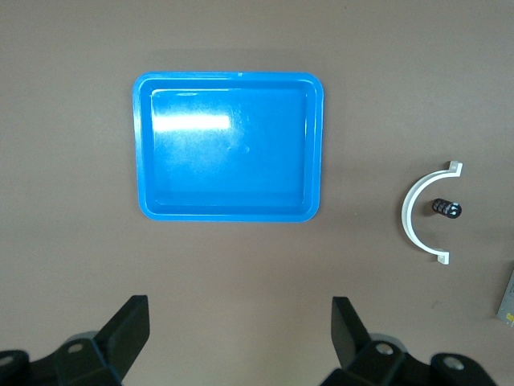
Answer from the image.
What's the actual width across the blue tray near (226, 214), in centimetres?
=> about 33.4 centimetres
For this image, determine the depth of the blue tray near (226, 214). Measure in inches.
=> about 23.0 inches
